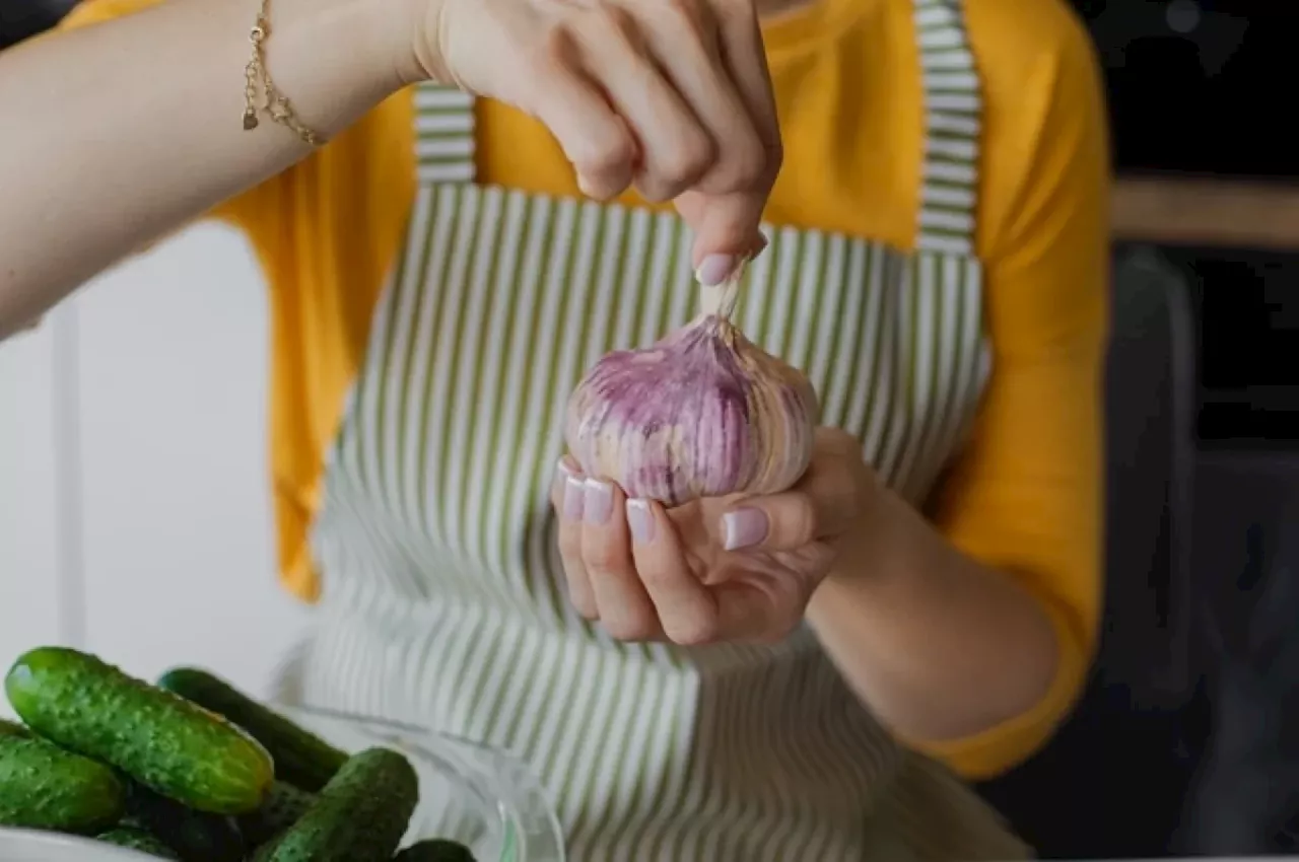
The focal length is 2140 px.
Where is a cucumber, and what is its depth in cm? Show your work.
Location: (263, 727)
Edges: (173, 668), (333, 775)
Apparent size = √((333 − 173)² + (775 − 668)²) = 192 px
True size ≈ 5.5 cm
Distance from the camera = focal length × true size ÷ apparent size = 2140 × 5.5 ÷ 192 = 61.3 cm
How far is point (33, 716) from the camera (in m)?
0.573
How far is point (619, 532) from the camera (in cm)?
54.8
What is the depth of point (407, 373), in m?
0.695
